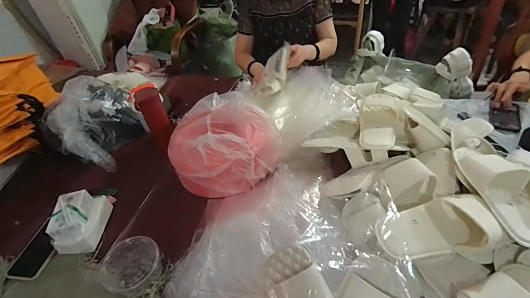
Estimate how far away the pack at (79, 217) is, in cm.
68.8
